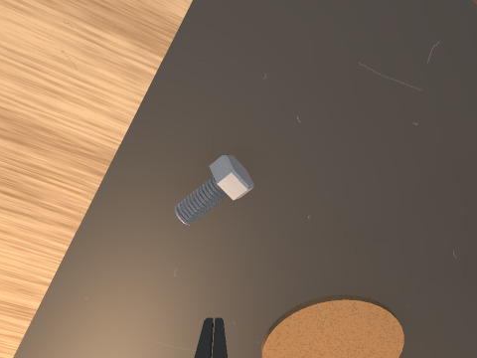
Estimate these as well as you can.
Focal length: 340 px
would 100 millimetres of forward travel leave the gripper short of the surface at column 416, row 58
no

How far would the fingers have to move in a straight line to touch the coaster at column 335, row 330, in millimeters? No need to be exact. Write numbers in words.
one hundred nine millimetres

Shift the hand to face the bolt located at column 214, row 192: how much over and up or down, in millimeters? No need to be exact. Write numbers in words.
one millimetre to the left, thirty-seven millimetres up

